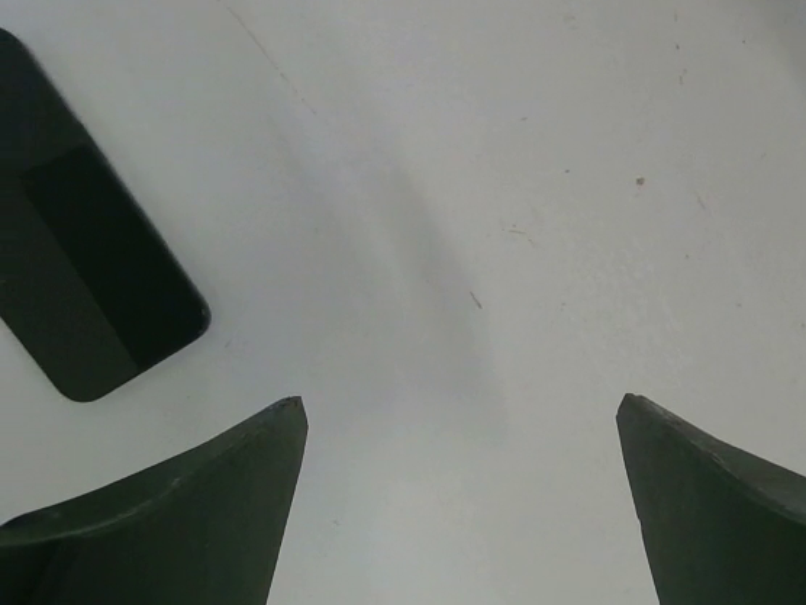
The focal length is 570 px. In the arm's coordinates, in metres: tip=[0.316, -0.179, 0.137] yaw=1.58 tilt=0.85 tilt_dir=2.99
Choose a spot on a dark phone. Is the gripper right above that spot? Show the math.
Dark phone: at (97, 302)
Where the gripper would land: (418, 361)
Offset right in the image ~ -0.138 m
Offset up in the image ~ 0.029 m
Image right, in the arm's axes = (cos(yaw), sin(yaw)) = (cos(1.58), sin(1.58)) = (-0.009, 1.000)
Image up, in the arm's axes = (-sin(yaw), cos(yaw)) = (-1.000, -0.009)
Move = offset right * image right + offset up * image up = -0.138 * (-0.009, 1.000) + 0.029 * (-1.000, -0.009) = (-0.028, -0.138) m
Target = tip + move = (0.316, -0.179) + (-0.028, -0.138) = (0.288, -0.317) m
Distance to move = sqrt((-0.028)**2 + (-0.138)**2) = 0.141 m
Lined up (within 0.02 m)? 0.141 >= 0.02, so no
